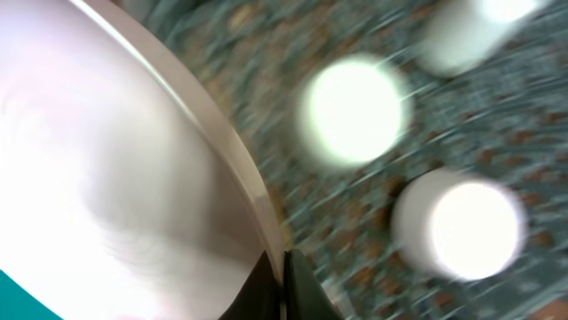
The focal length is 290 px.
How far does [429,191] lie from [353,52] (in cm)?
18.5

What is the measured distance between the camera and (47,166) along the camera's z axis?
0.367ft

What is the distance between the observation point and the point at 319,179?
344 millimetres

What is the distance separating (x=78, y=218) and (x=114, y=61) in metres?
0.079

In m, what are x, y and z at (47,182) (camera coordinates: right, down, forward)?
(-0.096, 0.010, 0.117)

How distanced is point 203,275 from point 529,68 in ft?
1.510

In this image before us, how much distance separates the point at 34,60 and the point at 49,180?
2.02 inches

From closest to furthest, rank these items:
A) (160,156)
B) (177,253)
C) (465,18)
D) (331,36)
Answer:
1. (160,156)
2. (177,253)
3. (465,18)
4. (331,36)

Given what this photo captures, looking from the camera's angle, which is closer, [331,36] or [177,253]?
[177,253]

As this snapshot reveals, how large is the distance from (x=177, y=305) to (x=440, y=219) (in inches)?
9.67

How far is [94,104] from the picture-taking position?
0.303ft

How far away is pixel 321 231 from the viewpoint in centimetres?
34.8

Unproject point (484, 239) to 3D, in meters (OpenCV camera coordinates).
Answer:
(0.197, 0.078, 0.277)

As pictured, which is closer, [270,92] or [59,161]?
[59,161]

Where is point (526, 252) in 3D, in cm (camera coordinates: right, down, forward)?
(31.4, 11.9, 36.5)

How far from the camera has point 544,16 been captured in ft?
1.224

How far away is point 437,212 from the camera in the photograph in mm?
274

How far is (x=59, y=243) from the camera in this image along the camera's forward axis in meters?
0.134

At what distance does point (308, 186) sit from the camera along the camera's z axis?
345 millimetres

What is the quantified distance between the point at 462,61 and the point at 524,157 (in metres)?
0.179

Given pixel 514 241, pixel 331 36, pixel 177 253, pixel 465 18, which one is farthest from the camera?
pixel 331 36

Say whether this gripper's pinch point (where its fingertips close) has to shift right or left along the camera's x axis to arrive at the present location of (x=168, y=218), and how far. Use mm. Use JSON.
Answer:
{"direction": "left", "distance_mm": 43}

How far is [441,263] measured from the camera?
0.279 meters

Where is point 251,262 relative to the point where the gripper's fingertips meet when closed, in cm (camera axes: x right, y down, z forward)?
(-1.1, 0.3, 1.1)

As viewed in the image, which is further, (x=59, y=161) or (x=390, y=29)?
(x=390, y=29)

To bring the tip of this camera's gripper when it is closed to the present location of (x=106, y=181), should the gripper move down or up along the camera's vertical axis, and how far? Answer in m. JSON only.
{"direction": "up", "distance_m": 0.026}

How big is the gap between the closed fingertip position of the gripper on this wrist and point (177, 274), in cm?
5.3
